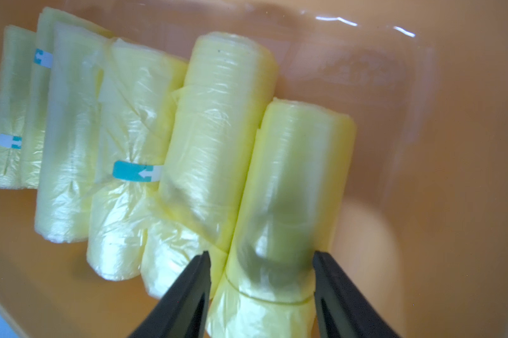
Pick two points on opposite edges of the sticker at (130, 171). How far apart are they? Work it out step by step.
True size ≈ 2.7 cm
Edge pixels: (113, 169), (160, 175)
Apparent size = √((160 - 113)² + (175 - 169)²) = 47 px
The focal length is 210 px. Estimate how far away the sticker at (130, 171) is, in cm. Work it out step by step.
Depth = focal length · true size / apparent size = 210 · 2.7 / 47 = 12.1 cm
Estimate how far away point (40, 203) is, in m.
0.146
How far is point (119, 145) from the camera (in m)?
0.121
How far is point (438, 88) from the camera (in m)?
0.115
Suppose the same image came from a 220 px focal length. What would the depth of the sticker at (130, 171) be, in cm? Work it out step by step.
Depth = focal length · true size / apparent size = 220 · 2.7 / 47 = 12.6 cm
